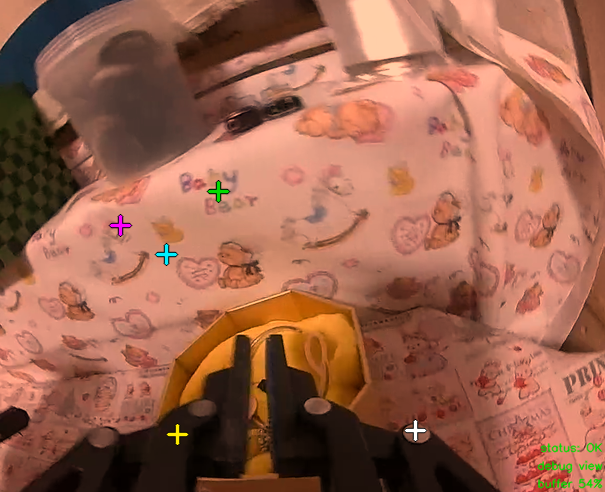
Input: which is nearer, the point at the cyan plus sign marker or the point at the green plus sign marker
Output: point at the green plus sign marker
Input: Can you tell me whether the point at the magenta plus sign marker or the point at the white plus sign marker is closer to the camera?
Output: point at the white plus sign marker
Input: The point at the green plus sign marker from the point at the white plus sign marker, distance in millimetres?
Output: 133
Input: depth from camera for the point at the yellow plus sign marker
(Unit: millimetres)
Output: 60
